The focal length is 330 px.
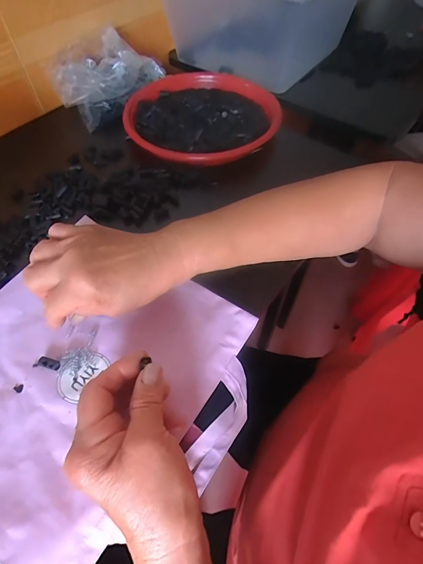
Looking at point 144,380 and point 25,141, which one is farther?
point 25,141

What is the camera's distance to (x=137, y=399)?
23.3cm

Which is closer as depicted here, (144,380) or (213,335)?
(144,380)

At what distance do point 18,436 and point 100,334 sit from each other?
10.5cm

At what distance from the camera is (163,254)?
27.4 cm

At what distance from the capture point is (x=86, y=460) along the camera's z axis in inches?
7.65

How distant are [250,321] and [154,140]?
1.033 ft

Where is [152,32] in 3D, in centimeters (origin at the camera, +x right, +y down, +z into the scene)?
(-11.6, -49.4, 64.8)

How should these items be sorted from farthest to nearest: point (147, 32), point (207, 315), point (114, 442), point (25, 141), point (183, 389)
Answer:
1. point (147, 32)
2. point (25, 141)
3. point (207, 315)
4. point (183, 389)
5. point (114, 442)

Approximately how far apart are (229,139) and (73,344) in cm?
35.3

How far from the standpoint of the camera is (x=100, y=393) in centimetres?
22.6

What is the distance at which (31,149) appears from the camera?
1.783 feet

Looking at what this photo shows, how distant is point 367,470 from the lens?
197 mm

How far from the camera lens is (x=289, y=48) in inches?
23.88

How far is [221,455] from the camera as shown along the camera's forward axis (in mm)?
357

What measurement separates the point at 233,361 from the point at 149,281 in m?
0.111

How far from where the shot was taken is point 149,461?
0.646ft

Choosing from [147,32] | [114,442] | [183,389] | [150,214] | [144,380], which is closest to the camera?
[114,442]

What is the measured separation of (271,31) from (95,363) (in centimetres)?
60.6

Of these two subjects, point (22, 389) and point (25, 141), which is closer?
point (22, 389)

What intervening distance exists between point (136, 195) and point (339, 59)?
480 millimetres

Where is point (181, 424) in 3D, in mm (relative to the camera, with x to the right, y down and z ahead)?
(-24, 116, 265)

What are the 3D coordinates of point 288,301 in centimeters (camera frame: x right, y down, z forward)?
(26.2, 6.8, 111.3)
